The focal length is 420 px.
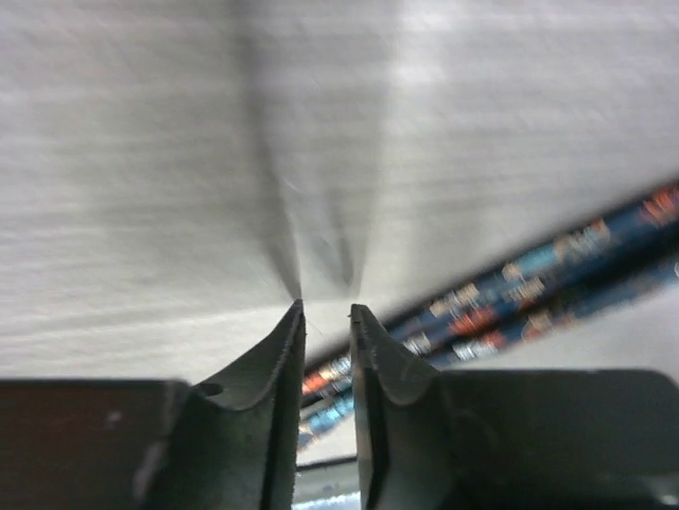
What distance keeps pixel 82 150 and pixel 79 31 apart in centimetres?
2.7

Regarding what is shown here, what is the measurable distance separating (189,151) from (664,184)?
0.15 m

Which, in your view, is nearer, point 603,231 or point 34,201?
point 34,201

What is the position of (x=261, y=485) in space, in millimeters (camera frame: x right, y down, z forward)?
(-11, 32, 59)

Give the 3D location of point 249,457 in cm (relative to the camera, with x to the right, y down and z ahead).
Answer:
(-1.1, 2.5, 5.1)

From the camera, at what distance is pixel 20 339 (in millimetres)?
140

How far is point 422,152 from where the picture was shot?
111mm

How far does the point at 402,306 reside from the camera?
0.17m

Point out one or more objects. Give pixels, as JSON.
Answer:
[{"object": "tie", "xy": [509, 288]}]

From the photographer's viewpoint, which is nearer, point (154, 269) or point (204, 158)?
point (204, 158)

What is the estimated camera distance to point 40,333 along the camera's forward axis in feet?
0.46

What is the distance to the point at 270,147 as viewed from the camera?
101 mm

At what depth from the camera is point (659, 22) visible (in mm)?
95

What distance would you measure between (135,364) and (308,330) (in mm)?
71

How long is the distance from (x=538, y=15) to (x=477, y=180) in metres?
0.05

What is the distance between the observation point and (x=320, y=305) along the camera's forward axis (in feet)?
0.52

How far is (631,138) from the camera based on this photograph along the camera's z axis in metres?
0.12

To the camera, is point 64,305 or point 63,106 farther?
point 64,305
